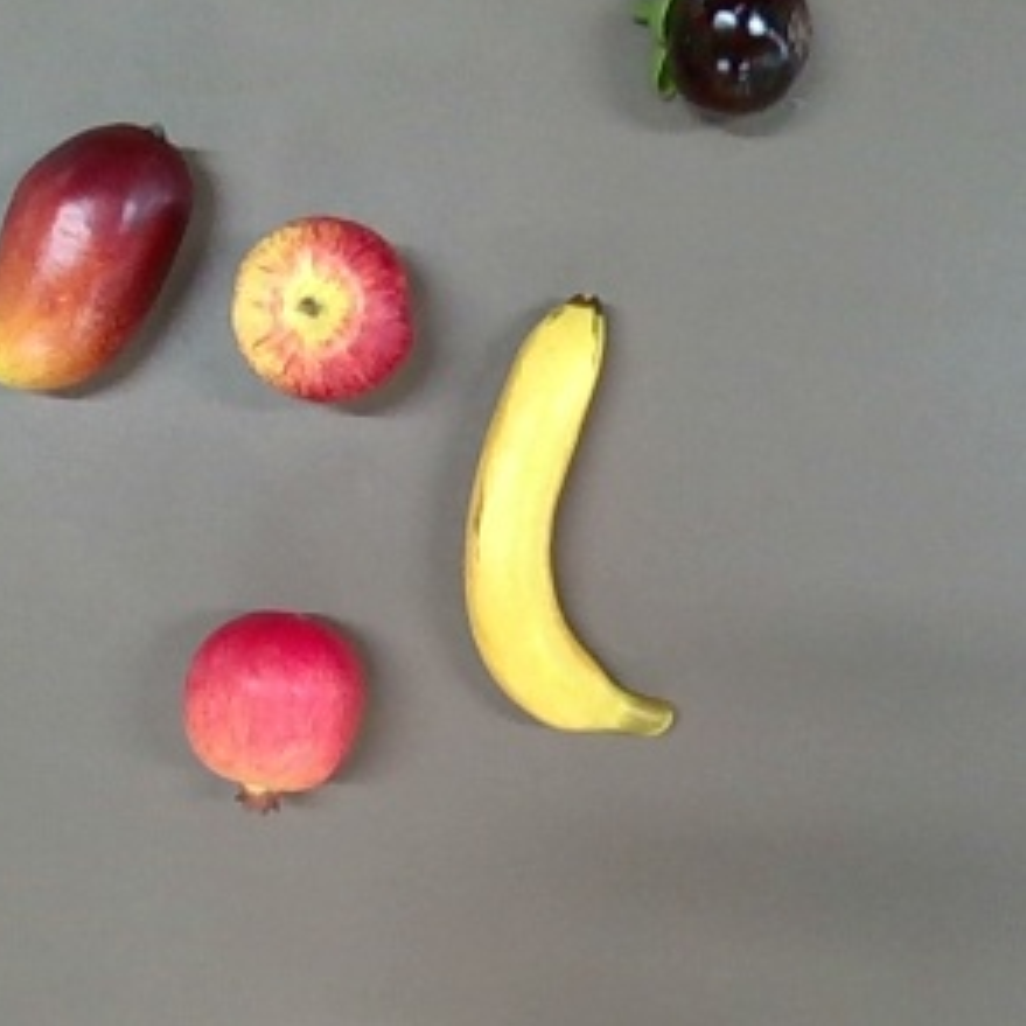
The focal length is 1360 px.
Seen from the camera, is the motion left or right when the hand shifts sideways from where the apple is to where the banana is?
A. right
B. left
=> A. right
Moving the apple away from the photo's centre by pushing: which side is the pusher on, right or left?
A. right
B. left
=> A. right
Tearing strips off a print of this image starting at its top, which of the banana or the apple is torn away first?
A. the apple
B. the banana
=> A. the apple
Sliding a ruler held flat across the picture from its bottom edge upward, which of the banana or the apple does the ruler reach first?
A. the apple
B. the banana
=> B. the banana
